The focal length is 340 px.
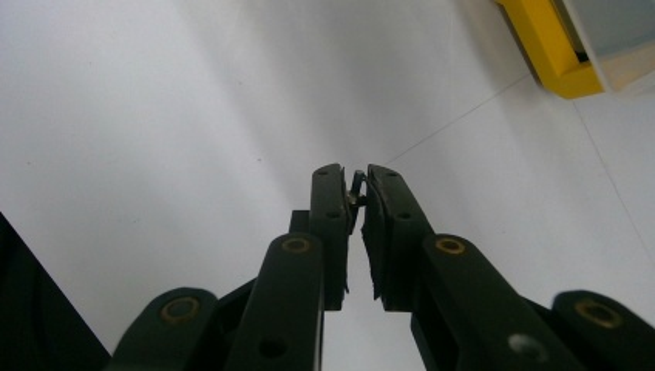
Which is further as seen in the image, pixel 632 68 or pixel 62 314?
pixel 62 314

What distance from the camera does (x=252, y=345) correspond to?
0.159 ft

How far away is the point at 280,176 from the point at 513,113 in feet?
0.529

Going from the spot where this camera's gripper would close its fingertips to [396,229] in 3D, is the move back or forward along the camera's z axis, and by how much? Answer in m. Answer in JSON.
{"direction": "back", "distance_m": 0.035}

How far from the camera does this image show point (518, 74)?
223mm

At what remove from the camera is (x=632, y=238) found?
0.243m

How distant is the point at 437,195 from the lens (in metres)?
0.224

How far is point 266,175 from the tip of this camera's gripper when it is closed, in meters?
0.109

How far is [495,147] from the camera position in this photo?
8.88 inches

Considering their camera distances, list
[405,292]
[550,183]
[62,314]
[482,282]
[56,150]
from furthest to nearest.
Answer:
[62,314], [550,183], [56,150], [405,292], [482,282]

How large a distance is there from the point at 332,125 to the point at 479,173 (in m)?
0.105

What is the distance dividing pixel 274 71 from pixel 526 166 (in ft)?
0.589

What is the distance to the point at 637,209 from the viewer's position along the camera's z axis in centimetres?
24.1

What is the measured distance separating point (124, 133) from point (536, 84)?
0.870 ft

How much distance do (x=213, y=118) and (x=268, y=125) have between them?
33mm

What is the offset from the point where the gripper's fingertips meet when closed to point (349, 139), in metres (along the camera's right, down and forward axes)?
(0.006, -0.036, 0.102)

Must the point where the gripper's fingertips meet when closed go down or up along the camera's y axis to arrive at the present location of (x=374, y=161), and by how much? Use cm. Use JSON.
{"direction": "up", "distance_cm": 2.2}

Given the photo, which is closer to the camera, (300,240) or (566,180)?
(300,240)

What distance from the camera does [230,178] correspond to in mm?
207

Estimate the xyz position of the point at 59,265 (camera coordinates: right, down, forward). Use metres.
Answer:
(-0.161, 0.048, 0.200)

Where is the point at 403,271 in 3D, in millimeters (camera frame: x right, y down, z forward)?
(18, 20, 80)

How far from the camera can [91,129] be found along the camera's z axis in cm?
19.5

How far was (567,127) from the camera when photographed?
0.230 metres

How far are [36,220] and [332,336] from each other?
0.641 feet

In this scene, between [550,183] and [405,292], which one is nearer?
[405,292]

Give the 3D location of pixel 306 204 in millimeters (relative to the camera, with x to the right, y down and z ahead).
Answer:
(-13, 12, 214)

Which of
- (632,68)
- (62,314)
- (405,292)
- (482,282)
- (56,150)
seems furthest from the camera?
(62,314)
